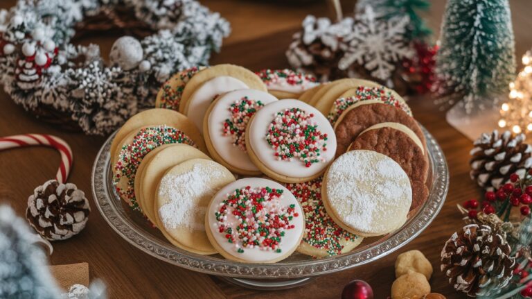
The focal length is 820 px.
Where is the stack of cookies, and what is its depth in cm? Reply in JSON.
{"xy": [271, 164], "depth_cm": 60.1}
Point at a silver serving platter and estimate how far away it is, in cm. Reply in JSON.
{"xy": [260, 271], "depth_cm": 55.5}
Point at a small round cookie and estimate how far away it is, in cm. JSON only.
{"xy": [255, 221], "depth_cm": 56.8}
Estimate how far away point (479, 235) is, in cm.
58.0
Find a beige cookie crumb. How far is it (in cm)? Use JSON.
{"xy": [413, 263], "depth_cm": 62.4}
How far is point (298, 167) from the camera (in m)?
0.603
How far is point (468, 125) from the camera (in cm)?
77.9
